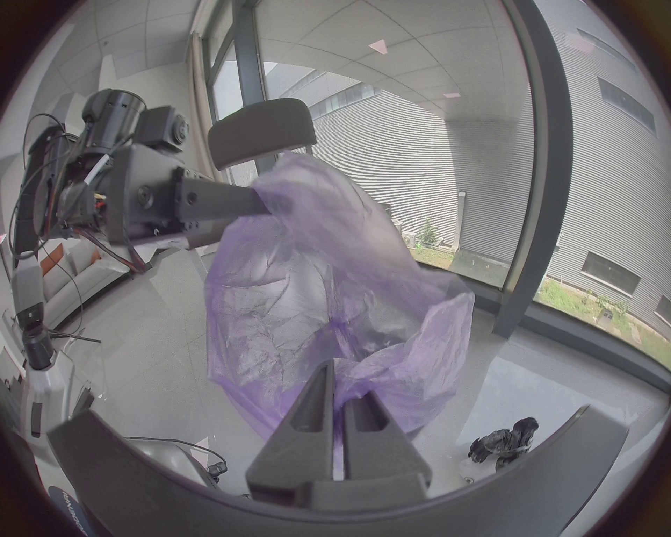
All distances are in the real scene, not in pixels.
- the spot at 215,418 ↔ the spot at 439,191 distance: 1094 mm.
- measured depth of the spot at 439,191: 634 mm.
- foreground pick, the spot at 215,418 vs the spot at 489,327: The spot at 215,418.
- farther object (the spot at 224,156 | the spot at 360,165): The spot at 360,165.
